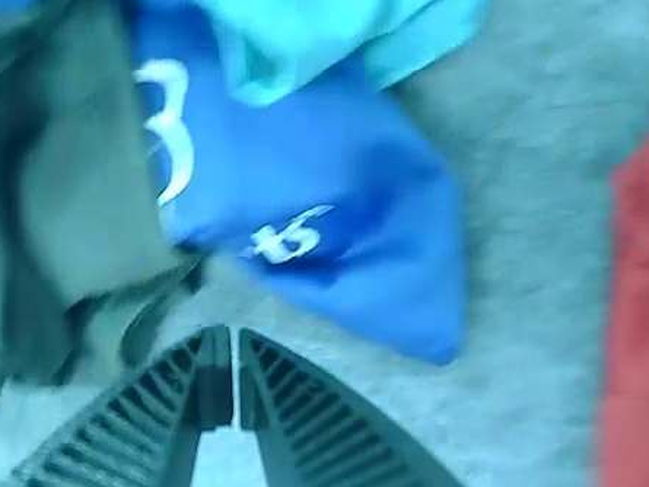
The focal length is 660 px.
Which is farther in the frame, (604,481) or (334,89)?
(604,481)

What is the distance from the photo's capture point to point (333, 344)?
247 millimetres

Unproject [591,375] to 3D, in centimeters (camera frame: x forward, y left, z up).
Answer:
(24.1, -9.3, -4.6)

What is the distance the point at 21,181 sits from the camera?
0.20 metres

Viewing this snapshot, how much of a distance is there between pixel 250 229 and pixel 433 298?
62 mm

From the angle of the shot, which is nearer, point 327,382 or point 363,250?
point 327,382

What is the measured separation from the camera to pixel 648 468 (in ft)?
0.79

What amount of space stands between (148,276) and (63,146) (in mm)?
49

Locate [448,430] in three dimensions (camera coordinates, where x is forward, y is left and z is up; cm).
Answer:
(24.5, -4.5, -6.8)

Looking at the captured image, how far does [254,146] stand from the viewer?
0.658 ft

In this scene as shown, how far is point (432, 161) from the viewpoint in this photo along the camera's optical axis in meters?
0.21

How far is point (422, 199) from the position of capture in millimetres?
212

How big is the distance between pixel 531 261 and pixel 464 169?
0.04 metres

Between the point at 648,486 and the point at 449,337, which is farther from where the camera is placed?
the point at 648,486

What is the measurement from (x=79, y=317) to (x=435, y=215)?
4.95 inches

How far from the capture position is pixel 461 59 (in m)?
0.24

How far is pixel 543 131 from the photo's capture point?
0.787 ft
